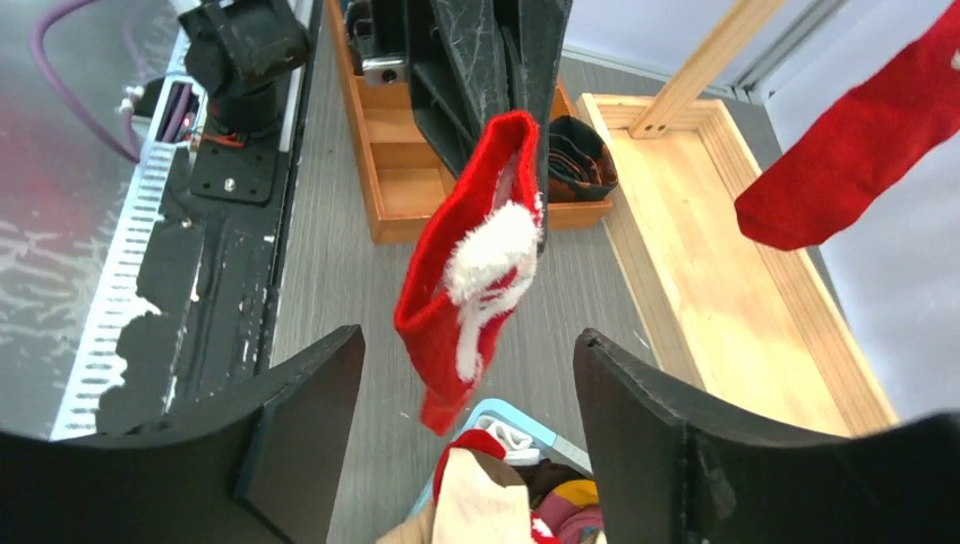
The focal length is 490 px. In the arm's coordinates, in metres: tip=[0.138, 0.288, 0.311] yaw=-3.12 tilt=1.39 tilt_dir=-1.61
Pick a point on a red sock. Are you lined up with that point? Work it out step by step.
Red sock: pixel (891, 119)
Spot straight below the gripper: (464, 337)
Error right in the image ≈ 0.278 m
Error up in the image ≈ 0.177 m
Image right, in the arm's axes = (cos(yaw), sin(yaw)) = (cos(-3.12), sin(-3.12)) = (-1.000, -0.022)
Image up, in the arm's axes = (-sin(yaw), cos(yaw)) = (0.022, -1.000)
Move = error right × image right + error up × image up = 0.278 × (-1.000, -0.022) + 0.177 × (0.022, -1.000) = (-0.274, -0.183) m
Goal = tip + move = (0.138, 0.288) + (-0.274, -0.183) = (-0.136, 0.105) m
Distance to move = √((-0.274)² + (-0.183)²) = 0.329 m
Lined up (within 0.02 m)? 0.329 ≥ 0.02, so no
